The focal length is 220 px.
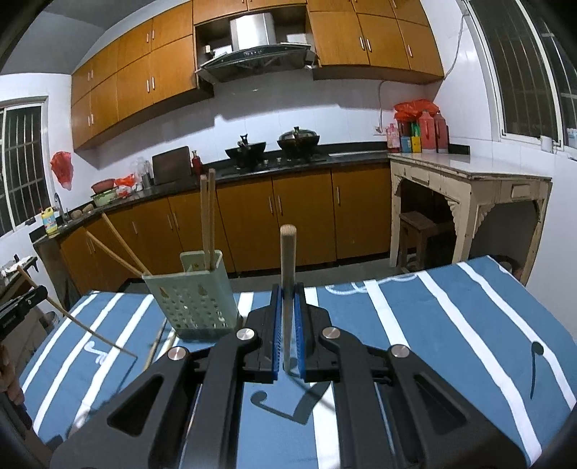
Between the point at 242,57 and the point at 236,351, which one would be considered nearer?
the point at 236,351

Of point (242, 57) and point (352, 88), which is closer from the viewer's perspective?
point (242, 57)

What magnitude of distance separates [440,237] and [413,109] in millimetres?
1159

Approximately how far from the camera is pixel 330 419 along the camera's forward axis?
19.9 centimetres

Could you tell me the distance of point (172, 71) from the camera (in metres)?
1.23

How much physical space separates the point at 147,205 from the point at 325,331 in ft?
5.81

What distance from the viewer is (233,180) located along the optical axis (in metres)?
1.40

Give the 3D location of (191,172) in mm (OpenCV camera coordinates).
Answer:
(-904, -570, 1882)

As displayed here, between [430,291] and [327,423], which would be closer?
[327,423]

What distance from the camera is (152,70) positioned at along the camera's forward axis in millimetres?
1197

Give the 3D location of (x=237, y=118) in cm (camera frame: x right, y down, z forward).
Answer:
(-44.6, -101.6, 174.3)

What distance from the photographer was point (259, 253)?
160.3 centimetres

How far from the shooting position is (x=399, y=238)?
1.35 meters

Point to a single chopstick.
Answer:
[287,267]

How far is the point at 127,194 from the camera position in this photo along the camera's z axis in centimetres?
177.2

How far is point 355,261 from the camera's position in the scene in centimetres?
166.2

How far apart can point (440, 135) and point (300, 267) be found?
5.337ft

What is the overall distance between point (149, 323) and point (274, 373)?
1.530 feet
